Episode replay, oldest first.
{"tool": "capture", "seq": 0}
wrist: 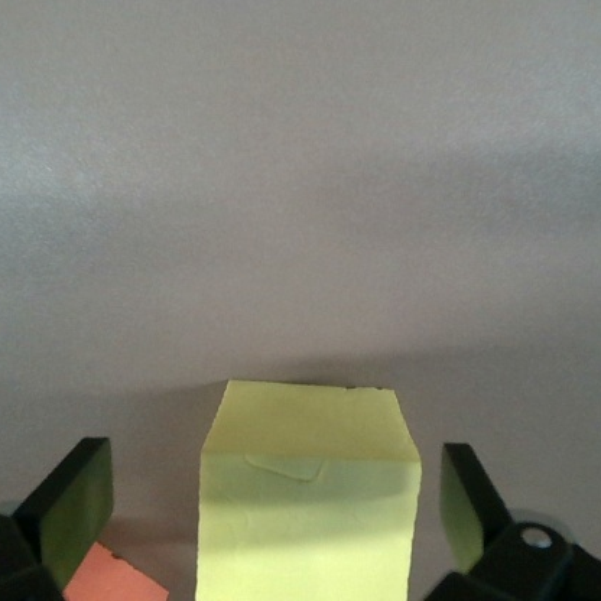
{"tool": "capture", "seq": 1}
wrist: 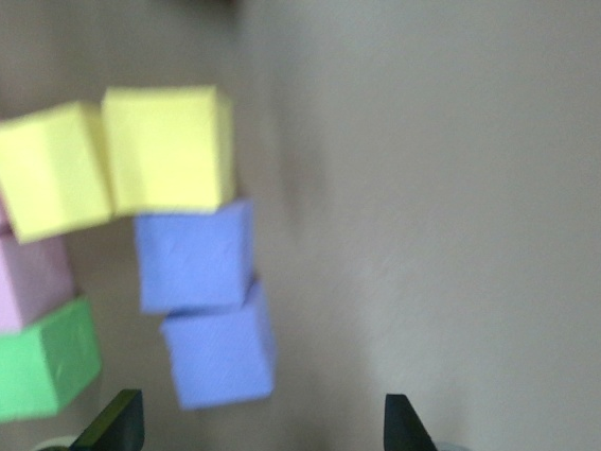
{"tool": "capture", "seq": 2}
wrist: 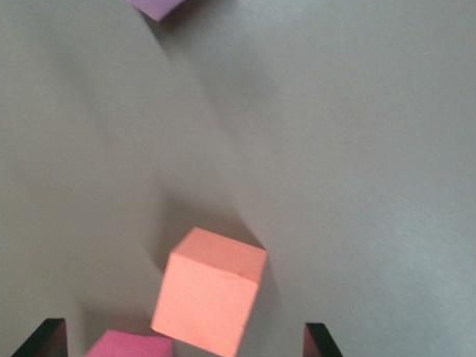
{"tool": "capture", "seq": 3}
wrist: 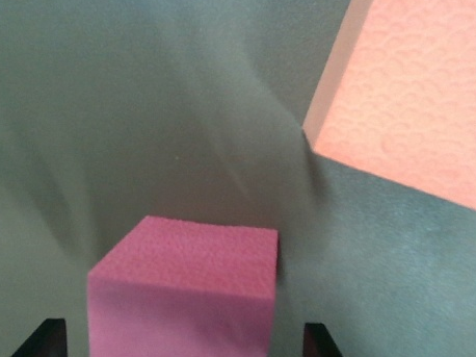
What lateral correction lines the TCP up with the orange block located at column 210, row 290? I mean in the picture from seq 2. Right: 0.010 metres
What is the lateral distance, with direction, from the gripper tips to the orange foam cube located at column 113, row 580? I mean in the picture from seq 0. Left: 0.067 metres
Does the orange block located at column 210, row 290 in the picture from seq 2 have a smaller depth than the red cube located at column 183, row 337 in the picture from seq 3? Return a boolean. False
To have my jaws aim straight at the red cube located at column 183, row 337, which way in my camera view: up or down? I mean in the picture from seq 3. Up
